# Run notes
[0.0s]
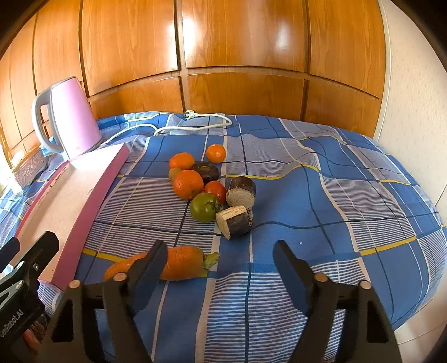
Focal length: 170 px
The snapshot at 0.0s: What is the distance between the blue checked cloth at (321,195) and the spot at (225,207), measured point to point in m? 0.146 m.
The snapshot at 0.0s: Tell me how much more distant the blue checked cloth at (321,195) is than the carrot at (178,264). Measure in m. 0.095 m.
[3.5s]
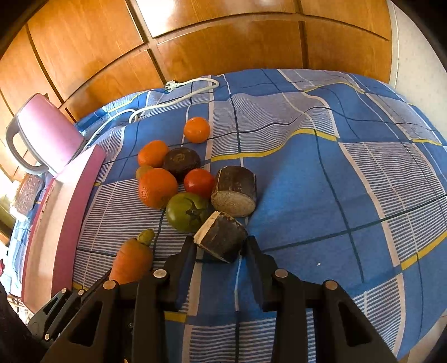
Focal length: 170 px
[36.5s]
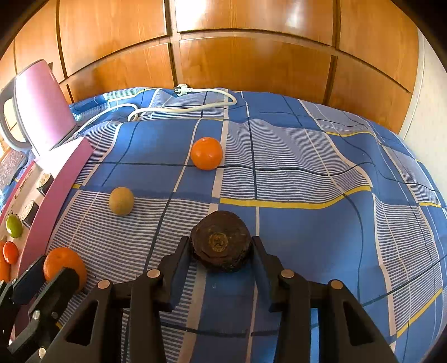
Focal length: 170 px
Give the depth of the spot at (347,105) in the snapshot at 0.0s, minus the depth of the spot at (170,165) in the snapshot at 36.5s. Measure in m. 0.246 m.
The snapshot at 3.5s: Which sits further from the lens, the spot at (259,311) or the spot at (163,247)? The spot at (163,247).
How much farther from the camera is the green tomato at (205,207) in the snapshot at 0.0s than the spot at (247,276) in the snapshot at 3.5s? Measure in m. 0.074 m.
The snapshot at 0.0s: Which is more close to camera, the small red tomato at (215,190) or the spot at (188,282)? The spot at (188,282).
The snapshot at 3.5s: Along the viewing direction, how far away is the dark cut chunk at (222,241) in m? 0.106 m.
